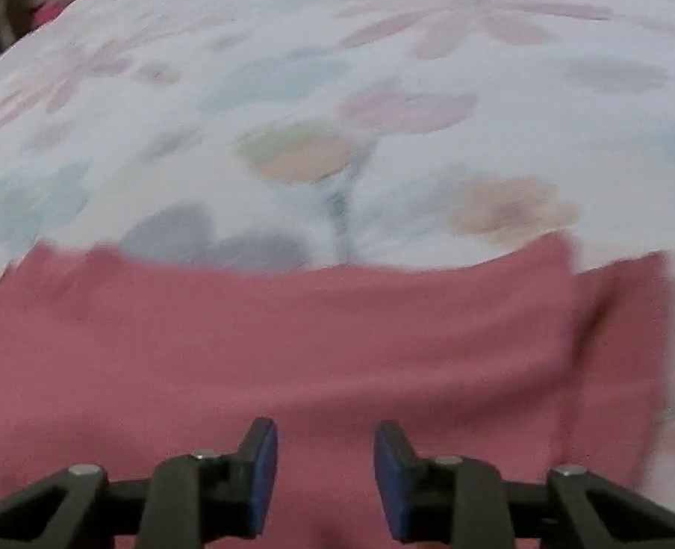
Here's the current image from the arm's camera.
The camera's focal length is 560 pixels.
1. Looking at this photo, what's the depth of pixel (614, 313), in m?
0.255 meters
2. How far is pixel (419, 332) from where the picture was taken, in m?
0.273 meters
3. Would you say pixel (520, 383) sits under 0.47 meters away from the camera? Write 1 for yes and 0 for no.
1
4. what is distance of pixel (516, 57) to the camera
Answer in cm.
49.5 centimeters
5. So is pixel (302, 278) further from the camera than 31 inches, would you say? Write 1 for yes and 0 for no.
0
